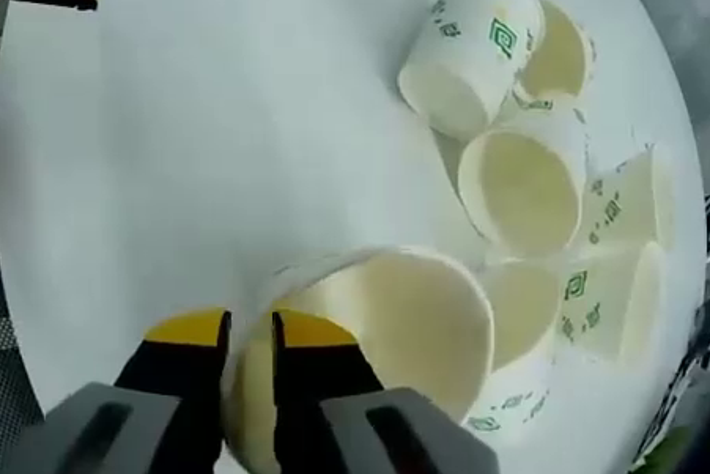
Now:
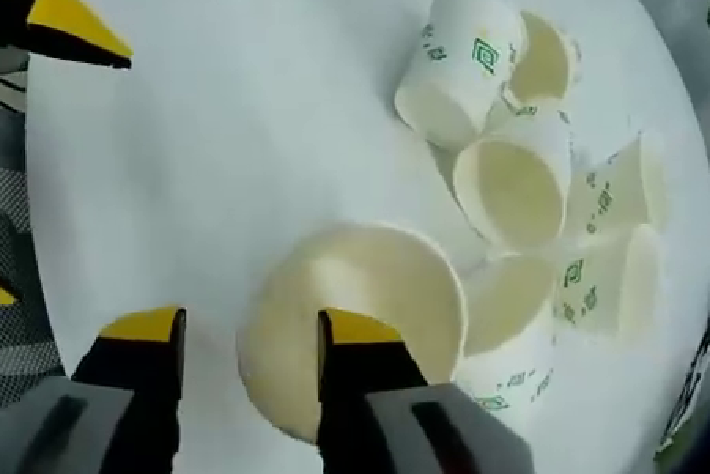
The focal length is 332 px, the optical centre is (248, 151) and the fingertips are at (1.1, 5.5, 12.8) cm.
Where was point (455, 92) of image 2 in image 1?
[468, 74]
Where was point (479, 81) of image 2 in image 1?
[494, 64]
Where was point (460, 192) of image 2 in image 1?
[463, 188]
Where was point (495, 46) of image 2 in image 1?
[513, 28]
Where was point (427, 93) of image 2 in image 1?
[435, 74]
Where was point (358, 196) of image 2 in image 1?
[356, 185]
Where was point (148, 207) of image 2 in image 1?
[121, 185]
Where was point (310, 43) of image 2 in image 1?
[308, 14]
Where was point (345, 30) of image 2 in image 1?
[347, 3]
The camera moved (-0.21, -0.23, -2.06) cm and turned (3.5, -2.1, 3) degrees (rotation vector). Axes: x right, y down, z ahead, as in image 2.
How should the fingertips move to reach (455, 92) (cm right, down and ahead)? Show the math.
Same point in image 1: (468, 74)
Lens distortion: too large to triangulate
Depth ≈ 14.0 cm
Right of the camera ≈ 10.3 cm
Down from the camera ≈ -3.0 cm
From the fingertips = (right, down, depth) − fingertips = (10.3, -3.0, 14.0) − (1.1, 5.5, 12.8) = (9.2, -8.5, 1.2) cm
Between the fingers? no
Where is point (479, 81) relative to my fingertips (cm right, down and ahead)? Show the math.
Same point in image 1: (494, 64)
Lens distortion: too large to triangulate
Depth ≈ 13.7 cm
Right of the camera ≈ 11.8 cm
Down from the camera ≈ -3.6 cm
From the fingertips = (right, down, depth) − fingertips = (11.8, -3.6, 13.7) − (1.1, 5.5, 12.8) = (10.7, -9.1, 0.9) cm
Between the fingers? no
